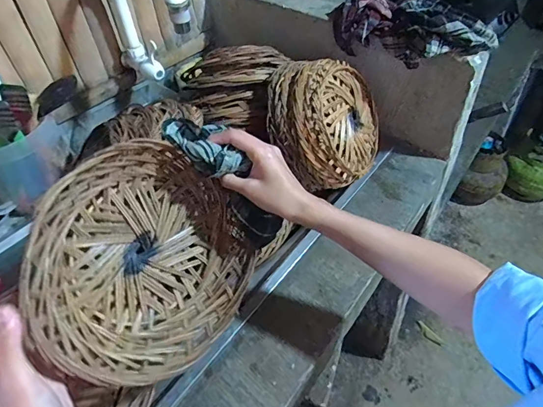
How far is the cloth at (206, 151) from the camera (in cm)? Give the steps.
Edge pixels: (177, 118), (242, 177)
True size ≈ 9.4 cm
Apparent size = √((242 - 177)² + (177 - 118)²) = 88 px
Focal length ≈ 380 px
Depth = focal length × true size / apparent size = 380 × 9.4 / 88 = 40.6 cm
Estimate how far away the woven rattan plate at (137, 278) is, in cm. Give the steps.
Edge pixels: (137, 139), (137, 385)
True size ≈ 25.1 cm
Apparent size = 385 - 139 = 246 px
Depth = focal length × true size / apparent size = 380 × 25.1 / 246 = 38.8 cm
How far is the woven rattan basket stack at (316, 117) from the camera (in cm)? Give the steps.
Edge pixels: (322, 59), (322, 190)
True size ≈ 21.9 cm
Apparent size = 190 - 59 = 131 px
Depth = focal length × true size / apparent size = 380 × 21.9 / 131 = 63.5 cm
